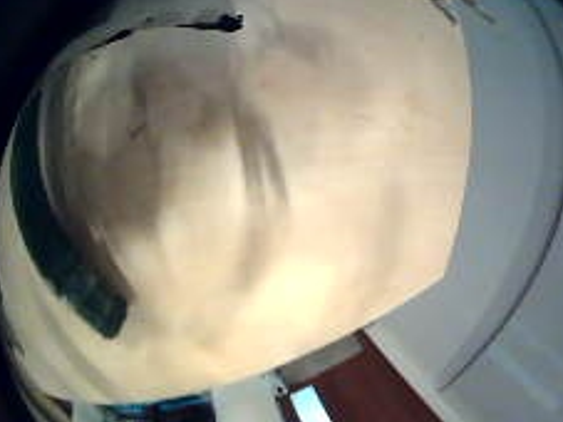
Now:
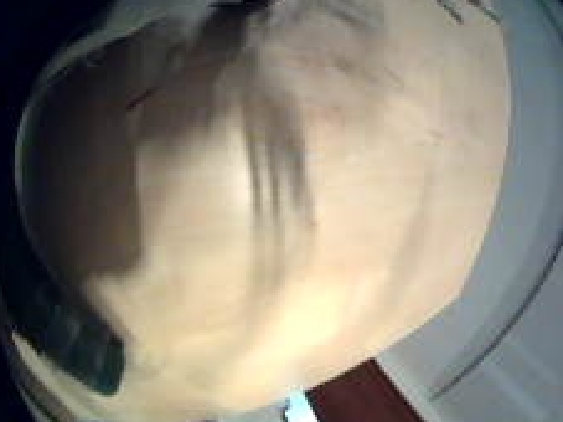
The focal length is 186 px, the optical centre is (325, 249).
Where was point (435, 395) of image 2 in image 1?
[443, 386]
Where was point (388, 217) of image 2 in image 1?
[324, 186]
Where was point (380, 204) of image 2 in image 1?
[314, 176]
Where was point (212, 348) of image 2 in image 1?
[193, 299]
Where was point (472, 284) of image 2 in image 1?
[470, 268]
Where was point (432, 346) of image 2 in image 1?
[437, 334]
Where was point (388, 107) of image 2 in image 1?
[306, 101]
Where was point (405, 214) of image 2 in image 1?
[342, 183]
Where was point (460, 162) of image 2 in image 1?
[399, 135]
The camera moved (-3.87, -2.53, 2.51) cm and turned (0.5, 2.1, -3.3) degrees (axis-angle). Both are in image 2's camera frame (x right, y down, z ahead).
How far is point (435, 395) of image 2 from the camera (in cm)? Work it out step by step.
Match in image 1: (443, 386)
Lens distortion: too large to triangulate
Estimated depth ≈ 90.3 cm
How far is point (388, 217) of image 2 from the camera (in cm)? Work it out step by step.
Match in image 1: (324, 186)
Lens distortion: small
Without the rotation = (324, 186) rotated by (-0.5, -2.1, 3.3) degrees = (321, 188)
Parallax in x = 321 − 388 = -67 px
Pixels from centre = 321 − 325 = -4 px
Depth = (focal length × move right − pixels from centre × move ahead) ÷ parallax = (186 × (-3.87) − (-4) × 2.51) ÷ (-67) = (-719.82 − (-10.04)) ÷ (-67) = -709.78 ÷ (-67) = 10.6 cm
